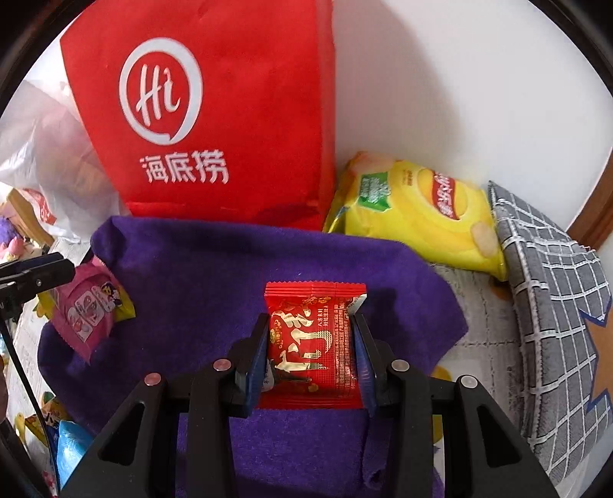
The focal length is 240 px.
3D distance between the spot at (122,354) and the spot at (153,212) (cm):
14.5
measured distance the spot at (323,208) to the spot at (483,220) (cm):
16.2
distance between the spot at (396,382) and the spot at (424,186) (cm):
18.7
